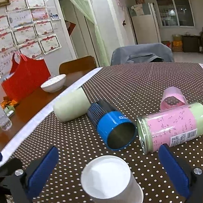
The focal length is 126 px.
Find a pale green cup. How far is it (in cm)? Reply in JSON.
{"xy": [71, 106], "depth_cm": 33.7}
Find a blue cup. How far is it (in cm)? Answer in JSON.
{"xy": [112, 127], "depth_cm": 20.8}
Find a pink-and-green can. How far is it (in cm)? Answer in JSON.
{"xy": [172, 124], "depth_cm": 17.9}
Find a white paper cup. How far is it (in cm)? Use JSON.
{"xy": [112, 187], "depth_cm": 10.1}
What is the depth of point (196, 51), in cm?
316.9
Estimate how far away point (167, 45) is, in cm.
369.1
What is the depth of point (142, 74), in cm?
52.3
